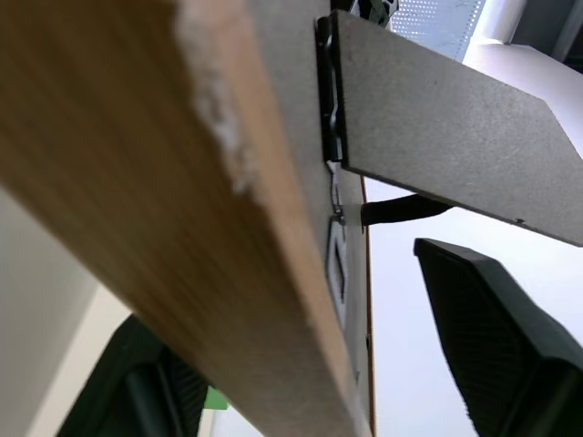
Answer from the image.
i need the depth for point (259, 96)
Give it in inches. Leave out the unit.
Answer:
1.8
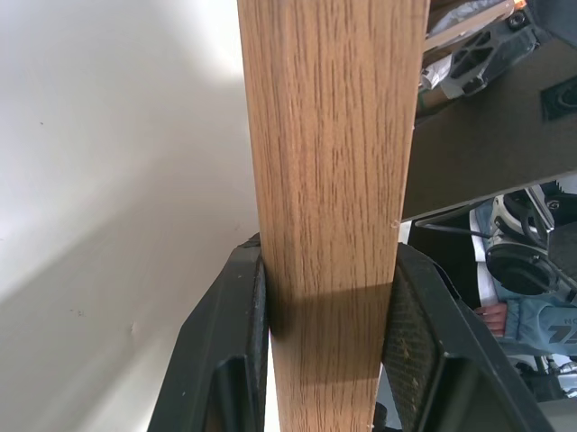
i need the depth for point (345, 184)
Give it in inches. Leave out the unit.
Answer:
2.5
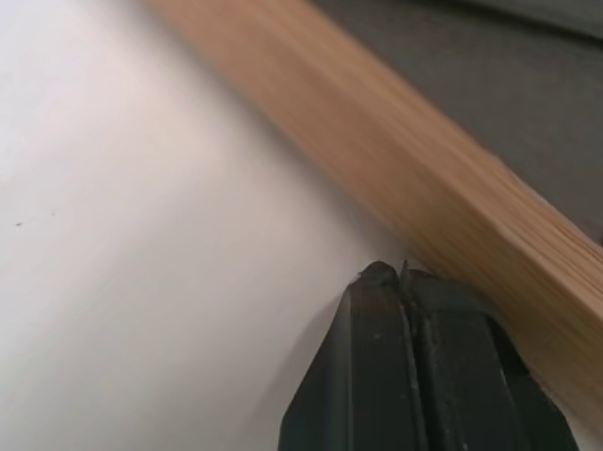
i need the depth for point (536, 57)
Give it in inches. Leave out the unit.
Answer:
4.1
